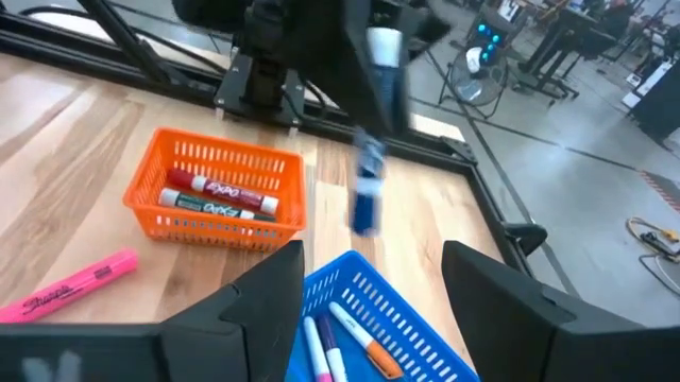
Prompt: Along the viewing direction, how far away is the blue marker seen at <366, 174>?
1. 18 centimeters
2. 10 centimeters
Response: 1

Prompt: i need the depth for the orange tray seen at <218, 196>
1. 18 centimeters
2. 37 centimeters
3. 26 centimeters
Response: 2

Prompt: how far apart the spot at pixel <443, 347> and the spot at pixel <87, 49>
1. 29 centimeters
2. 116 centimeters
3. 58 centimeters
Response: 3

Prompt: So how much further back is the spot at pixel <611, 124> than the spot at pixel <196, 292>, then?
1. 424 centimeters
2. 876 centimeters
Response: 1

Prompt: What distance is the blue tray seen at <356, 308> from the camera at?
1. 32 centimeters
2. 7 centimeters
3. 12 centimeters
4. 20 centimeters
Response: 1

